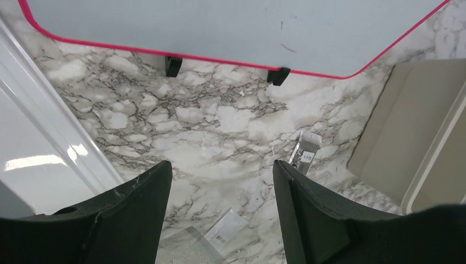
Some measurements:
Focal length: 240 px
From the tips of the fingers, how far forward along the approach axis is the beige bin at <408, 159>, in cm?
14 centimeters

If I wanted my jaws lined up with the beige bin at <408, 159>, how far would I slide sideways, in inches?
Right: 12 inches

